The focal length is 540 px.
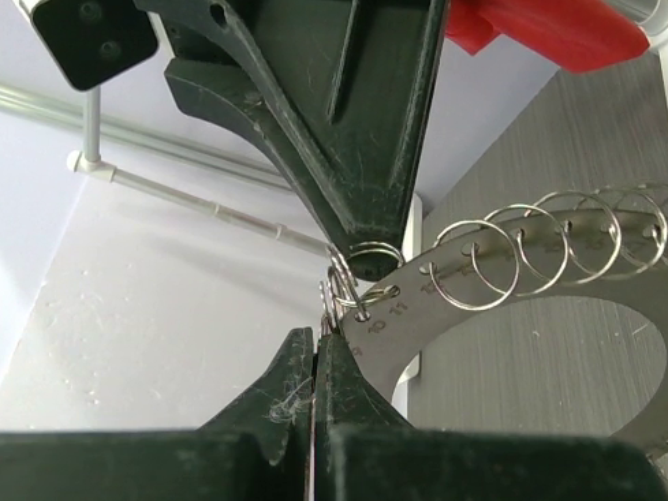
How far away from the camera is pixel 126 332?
767mm

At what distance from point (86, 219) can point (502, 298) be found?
811 millimetres

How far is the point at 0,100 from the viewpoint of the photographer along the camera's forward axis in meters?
0.838

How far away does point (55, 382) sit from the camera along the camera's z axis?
704mm

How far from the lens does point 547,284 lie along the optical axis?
0.461ft

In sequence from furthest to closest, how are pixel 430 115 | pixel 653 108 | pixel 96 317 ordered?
pixel 430 115 > pixel 96 317 > pixel 653 108

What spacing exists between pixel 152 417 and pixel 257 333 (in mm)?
200

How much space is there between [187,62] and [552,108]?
59.5cm

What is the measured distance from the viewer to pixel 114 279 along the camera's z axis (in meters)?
0.798

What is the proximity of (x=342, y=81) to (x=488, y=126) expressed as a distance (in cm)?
76.9

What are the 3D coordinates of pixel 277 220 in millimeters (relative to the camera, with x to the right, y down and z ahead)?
(-101, -53, 964)

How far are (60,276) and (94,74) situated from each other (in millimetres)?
642

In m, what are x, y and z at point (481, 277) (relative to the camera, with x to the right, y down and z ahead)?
(0.038, 0.007, 0.138)

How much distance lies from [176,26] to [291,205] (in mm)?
798

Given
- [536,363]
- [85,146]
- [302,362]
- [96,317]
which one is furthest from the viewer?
[96,317]

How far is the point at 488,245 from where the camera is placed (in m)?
0.135

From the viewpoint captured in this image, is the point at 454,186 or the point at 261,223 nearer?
the point at 261,223

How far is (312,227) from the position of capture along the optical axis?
3.213 ft

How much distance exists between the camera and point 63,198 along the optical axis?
82.7cm

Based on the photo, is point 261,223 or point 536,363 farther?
point 261,223

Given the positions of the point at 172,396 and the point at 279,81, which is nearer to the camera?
the point at 279,81

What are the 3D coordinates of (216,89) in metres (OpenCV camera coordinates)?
(-0.041, -0.056, 0.190)

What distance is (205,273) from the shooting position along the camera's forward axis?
2.796ft
